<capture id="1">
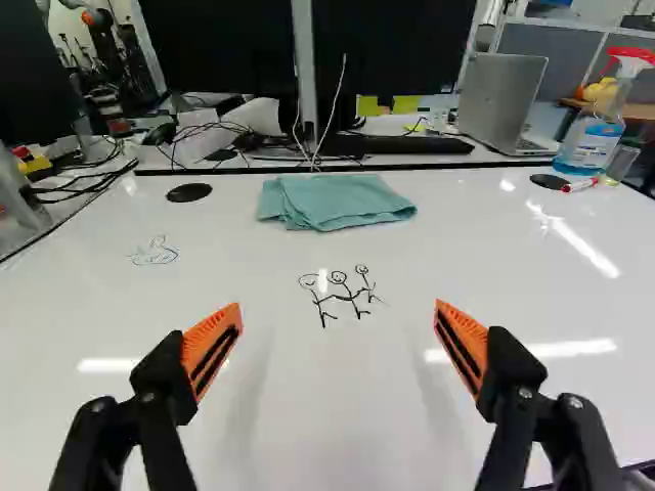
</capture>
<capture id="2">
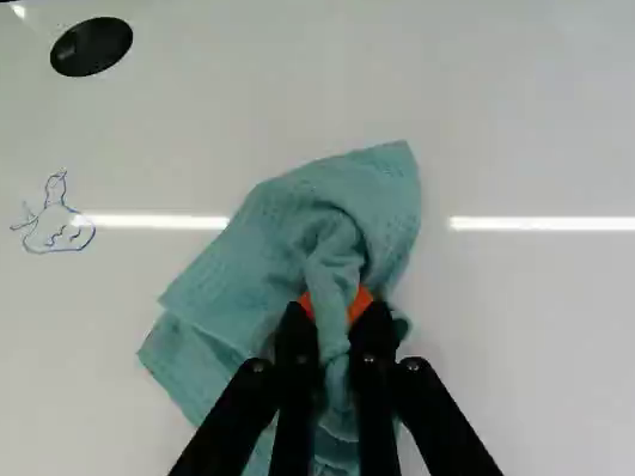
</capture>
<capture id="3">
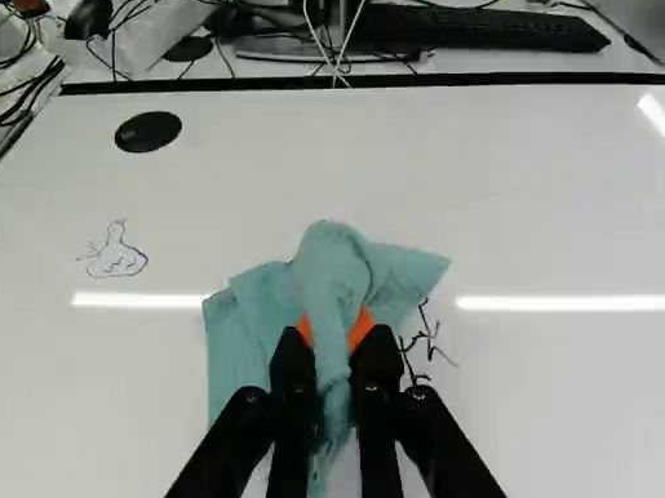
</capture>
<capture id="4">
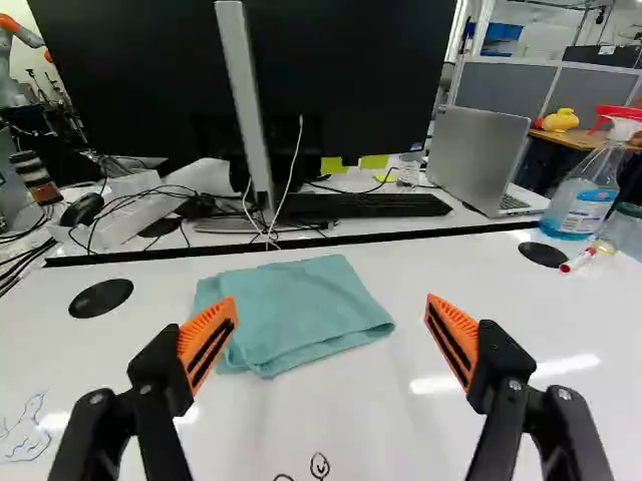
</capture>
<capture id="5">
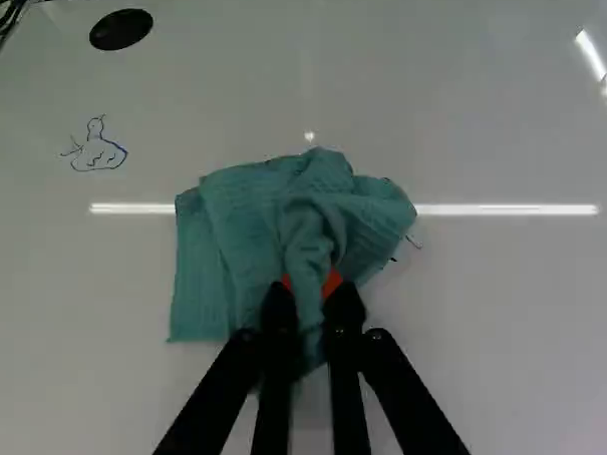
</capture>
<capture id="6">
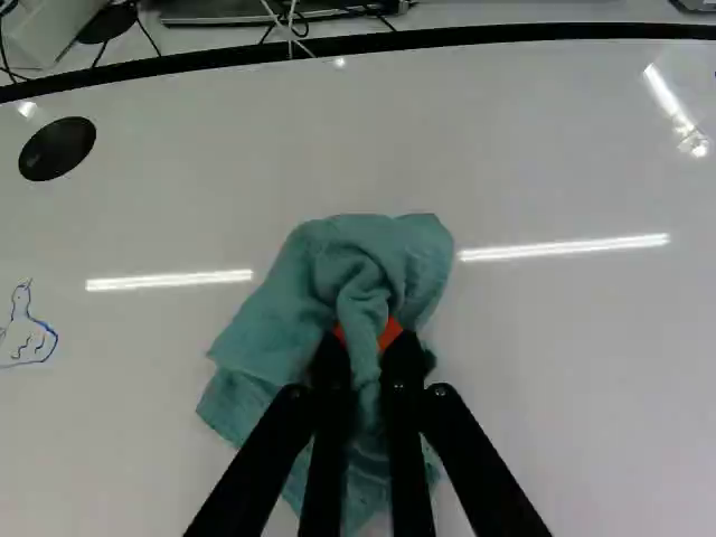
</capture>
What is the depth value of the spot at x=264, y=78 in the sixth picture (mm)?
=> 306 mm.
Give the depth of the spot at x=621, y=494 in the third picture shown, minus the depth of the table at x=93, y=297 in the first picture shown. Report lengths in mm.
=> -103 mm.
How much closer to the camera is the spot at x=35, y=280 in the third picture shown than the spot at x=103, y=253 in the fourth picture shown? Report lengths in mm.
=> 166 mm.
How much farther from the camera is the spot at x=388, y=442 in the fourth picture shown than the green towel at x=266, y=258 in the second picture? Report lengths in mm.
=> 43 mm.
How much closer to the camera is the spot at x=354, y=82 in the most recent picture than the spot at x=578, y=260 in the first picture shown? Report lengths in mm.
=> 57 mm.
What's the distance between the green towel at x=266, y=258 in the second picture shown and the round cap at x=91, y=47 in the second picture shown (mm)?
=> 326 mm.
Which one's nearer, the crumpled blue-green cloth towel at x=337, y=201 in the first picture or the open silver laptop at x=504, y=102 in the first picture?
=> The crumpled blue-green cloth towel.
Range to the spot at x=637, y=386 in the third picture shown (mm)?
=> 240 mm.
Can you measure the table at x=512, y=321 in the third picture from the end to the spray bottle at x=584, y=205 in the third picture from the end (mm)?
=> 350 mm.
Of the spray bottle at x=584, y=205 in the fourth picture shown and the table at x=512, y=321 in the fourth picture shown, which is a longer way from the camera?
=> The spray bottle.
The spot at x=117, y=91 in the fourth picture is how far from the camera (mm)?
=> 420 mm.
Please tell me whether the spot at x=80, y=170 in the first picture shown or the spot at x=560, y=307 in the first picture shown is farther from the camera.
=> The spot at x=80, y=170 in the first picture shown.
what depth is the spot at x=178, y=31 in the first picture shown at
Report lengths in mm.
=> 526 mm.
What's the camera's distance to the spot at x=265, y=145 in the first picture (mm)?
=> 707 mm.
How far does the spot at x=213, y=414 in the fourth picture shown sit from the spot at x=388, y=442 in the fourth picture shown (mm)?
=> 185 mm.
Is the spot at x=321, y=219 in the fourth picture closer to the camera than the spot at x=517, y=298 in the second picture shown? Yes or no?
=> No.
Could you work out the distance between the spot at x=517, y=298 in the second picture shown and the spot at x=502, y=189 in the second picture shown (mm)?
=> 90 mm.
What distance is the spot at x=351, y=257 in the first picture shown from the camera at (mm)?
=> 363 mm.
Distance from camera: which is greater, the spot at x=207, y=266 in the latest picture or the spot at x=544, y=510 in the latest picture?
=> The spot at x=207, y=266 in the latest picture.
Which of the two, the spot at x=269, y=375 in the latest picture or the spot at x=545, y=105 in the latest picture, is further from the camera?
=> The spot at x=545, y=105 in the latest picture.
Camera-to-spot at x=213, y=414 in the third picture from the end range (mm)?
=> 253 mm.
